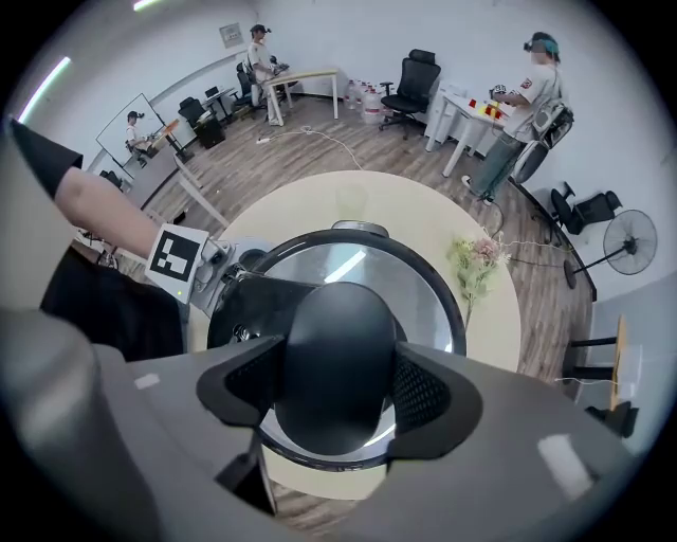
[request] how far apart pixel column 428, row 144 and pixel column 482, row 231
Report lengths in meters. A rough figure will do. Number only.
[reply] 2.0
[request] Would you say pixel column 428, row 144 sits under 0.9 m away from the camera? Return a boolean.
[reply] false
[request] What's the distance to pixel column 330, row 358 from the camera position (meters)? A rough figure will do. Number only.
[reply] 0.1
